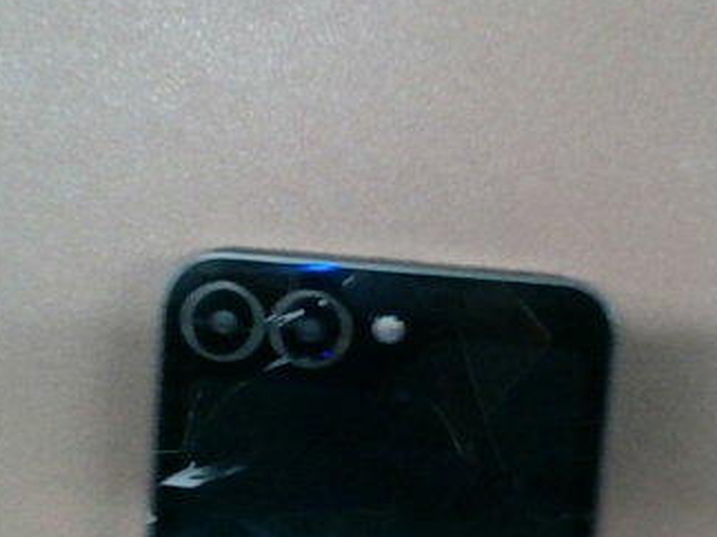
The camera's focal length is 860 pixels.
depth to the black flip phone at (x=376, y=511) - 13.3 centimeters
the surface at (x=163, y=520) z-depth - 13.3 centimeters
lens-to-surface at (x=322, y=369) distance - 13.2 centimeters
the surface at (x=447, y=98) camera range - 14.4 centimeters
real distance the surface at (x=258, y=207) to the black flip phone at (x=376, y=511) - 5.3 centimeters
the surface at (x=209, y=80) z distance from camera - 14.5 centimeters
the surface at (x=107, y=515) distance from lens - 14.9 centimeters
